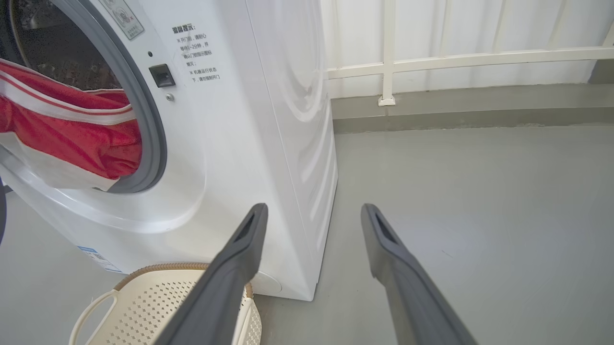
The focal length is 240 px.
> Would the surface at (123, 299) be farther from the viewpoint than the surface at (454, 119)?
no
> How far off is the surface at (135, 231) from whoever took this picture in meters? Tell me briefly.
It's roughly 0.436 metres from the lens.
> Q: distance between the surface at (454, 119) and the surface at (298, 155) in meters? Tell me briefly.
Approximately 0.873 metres.
